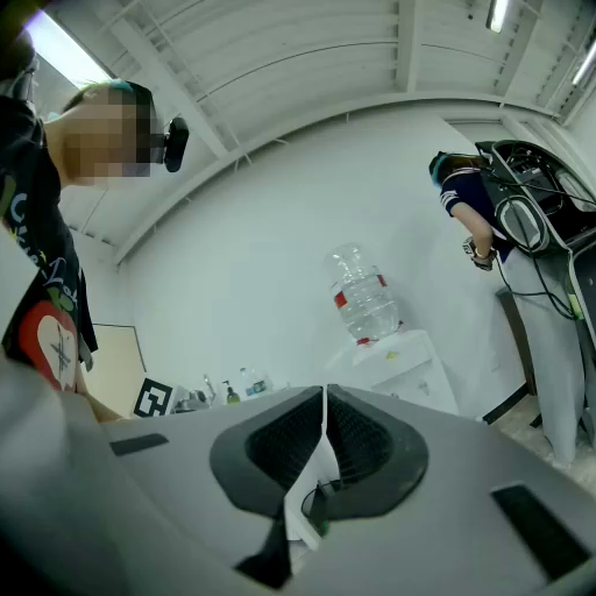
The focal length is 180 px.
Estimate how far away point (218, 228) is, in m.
1.26
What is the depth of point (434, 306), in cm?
89.7
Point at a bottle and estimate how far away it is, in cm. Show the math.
Pixel: (361, 292)
Edges: (335, 304), (385, 281)
Size in pixels = √((385 - 335)² + (304 - 281)²) = 55 px
Physical size ≈ 23.6 cm
Distance = focal length · physical size / size in pixels = 180 · 23.6 / 55 = 77.2 cm
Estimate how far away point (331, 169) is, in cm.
117.5
